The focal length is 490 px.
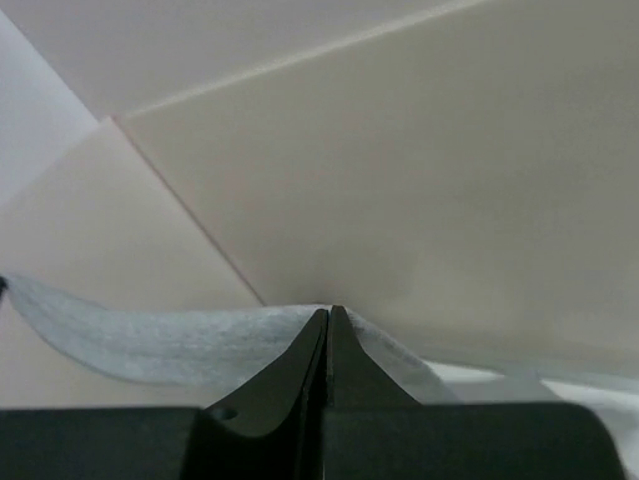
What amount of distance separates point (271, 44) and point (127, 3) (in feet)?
0.673

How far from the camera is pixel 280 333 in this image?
21.7 centimetres

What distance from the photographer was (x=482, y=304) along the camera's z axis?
708mm

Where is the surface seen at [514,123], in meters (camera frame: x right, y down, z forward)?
(0.186, -0.111, 0.461)

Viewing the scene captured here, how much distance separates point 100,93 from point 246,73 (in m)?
0.321

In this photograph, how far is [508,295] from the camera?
66.3 centimetres

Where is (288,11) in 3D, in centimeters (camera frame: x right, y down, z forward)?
(-3.1, -23.2, 50.8)

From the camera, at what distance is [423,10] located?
434 millimetres

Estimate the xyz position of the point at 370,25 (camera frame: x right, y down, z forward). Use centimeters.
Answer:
(4.8, -20.4, 47.0)

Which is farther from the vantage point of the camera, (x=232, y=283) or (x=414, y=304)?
(x=232, y=283)

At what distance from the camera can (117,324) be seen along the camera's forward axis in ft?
0.879

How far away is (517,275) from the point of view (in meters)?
0.623

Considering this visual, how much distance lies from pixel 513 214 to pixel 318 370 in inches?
19.79

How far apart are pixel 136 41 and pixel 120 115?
0.184 metres

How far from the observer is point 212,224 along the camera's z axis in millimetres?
940

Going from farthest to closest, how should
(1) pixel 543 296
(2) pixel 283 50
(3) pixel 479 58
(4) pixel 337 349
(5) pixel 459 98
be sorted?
(1) pixel 543 296, (2) pixel 283 50, (5) pixel 459 98, (3) pixel 479 58, (4) pixel 337 349

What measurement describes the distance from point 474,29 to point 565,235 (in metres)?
0.253

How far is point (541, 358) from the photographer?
72.7 cm

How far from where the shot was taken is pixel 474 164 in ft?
1.708

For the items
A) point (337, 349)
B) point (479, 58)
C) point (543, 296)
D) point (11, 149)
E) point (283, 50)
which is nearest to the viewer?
point (337, 349)

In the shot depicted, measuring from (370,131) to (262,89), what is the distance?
0.475ft

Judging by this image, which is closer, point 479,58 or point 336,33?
point 479,58

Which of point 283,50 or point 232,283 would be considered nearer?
point 283,50
